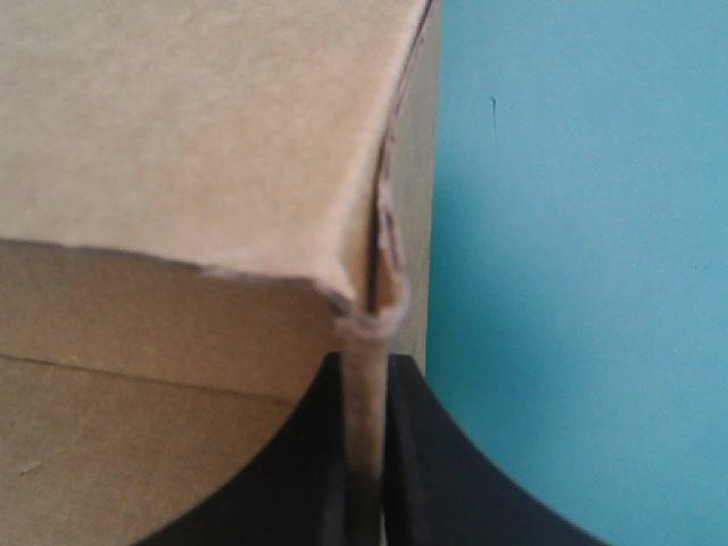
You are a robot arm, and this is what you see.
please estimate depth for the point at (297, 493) 70 millimetres.
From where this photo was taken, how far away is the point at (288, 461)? 78 millimetres.
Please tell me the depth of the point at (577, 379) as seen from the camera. 225 millimetres.
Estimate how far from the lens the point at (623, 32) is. 225 millimetres.
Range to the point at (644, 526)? 218 millimetres.
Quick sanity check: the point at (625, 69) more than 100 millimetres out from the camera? Yes.
